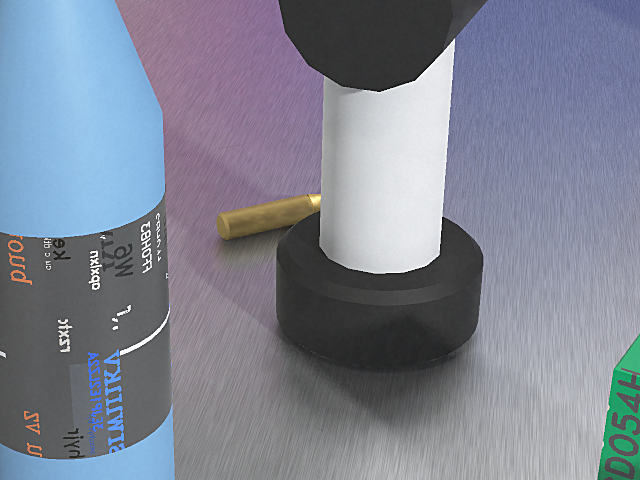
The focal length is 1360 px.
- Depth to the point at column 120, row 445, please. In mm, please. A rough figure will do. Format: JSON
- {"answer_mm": 410}
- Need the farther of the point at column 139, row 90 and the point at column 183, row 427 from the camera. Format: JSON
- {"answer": "point at column 183, row 427"}
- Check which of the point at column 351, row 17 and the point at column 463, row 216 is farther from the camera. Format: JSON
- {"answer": "point at column 463, row 216"}
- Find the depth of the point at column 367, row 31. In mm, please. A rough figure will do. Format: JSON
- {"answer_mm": 468}
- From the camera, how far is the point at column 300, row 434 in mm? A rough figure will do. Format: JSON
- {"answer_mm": 487}
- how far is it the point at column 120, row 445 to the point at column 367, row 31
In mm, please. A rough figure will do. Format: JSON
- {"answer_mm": 165}
